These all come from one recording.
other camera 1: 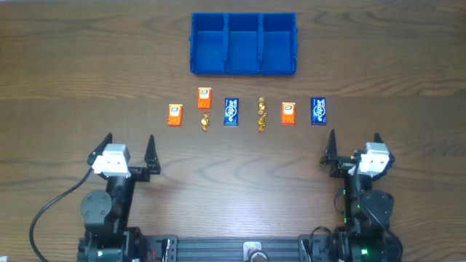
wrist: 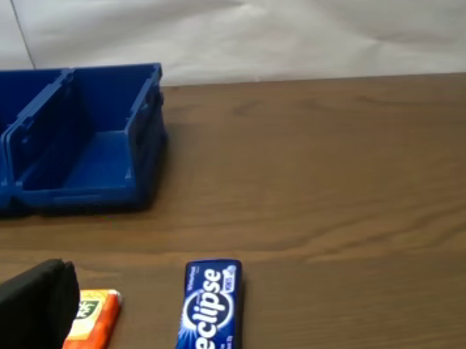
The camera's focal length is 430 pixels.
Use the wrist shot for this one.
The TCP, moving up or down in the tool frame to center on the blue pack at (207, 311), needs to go 0.15 meters down.
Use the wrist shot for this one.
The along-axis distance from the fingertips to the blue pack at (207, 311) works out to 0.10 meters.
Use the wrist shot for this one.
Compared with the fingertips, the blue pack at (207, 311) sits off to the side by 0.05 meters to the left.
